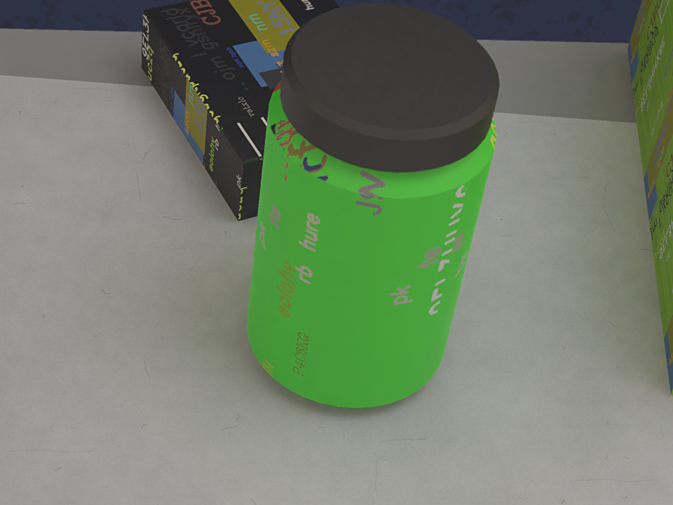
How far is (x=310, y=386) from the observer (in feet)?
1.467

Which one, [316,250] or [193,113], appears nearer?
[316,250]

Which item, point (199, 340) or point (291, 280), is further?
point (199, 340)

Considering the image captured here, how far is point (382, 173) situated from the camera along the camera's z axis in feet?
1.276

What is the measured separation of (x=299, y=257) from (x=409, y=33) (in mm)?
70

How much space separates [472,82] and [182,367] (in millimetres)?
136

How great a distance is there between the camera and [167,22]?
1.779 feet

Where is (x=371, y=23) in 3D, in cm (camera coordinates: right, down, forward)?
(1.0, -6.4, 41.0)

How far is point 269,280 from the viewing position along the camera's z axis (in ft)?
1.420

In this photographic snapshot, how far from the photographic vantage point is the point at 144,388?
1.492 feet

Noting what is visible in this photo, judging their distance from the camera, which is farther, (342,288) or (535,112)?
(535,112)

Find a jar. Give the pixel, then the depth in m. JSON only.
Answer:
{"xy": [369, 201], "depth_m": 0.390}

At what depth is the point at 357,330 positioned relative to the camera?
0.426m

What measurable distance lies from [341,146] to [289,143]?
0.019m

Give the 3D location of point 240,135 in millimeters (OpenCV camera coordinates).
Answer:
(-33, -40, 501)

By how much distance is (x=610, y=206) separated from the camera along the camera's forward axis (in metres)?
0.540

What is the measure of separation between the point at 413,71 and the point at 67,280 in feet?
0.497

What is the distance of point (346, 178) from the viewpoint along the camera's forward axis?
38.9 cm
